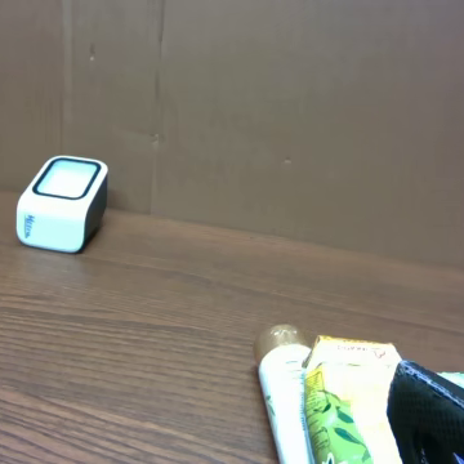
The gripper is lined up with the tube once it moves 6.9 centimeters right and 15.7 centimeters down.
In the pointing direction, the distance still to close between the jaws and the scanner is 40.5 centimeters.
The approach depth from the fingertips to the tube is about 14.4 centimeters.
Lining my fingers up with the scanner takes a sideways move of 15.2 centimeters left.
